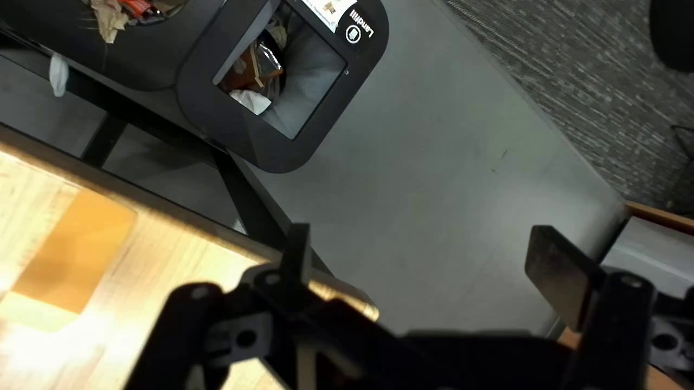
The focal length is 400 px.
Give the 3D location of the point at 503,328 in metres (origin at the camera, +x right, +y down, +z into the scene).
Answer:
(0.775, 0.663, 1.972)

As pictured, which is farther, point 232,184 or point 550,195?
point 550,195

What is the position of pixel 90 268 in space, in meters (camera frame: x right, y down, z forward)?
(-0.155, 0.045, 0.240)

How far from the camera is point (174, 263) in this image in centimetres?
29.1

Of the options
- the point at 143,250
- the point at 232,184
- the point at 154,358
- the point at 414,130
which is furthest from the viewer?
the point at 414,130

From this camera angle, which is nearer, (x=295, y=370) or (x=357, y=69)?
(x=295, y=370)

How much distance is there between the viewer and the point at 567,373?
0.073 metres

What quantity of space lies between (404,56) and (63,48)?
1024mm

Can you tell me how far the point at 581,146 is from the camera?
1.809m

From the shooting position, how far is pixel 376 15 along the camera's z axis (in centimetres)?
79.5

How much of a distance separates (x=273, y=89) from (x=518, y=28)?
3.498ft

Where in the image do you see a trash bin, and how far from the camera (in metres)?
[282, 154], 0.775 metres

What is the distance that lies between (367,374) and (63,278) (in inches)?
9.01

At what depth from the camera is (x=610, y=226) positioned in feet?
6.810

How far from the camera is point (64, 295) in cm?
22.7

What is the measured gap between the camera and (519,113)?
5.342ft

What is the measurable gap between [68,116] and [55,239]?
98.0 centimetres

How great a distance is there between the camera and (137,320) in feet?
0.961
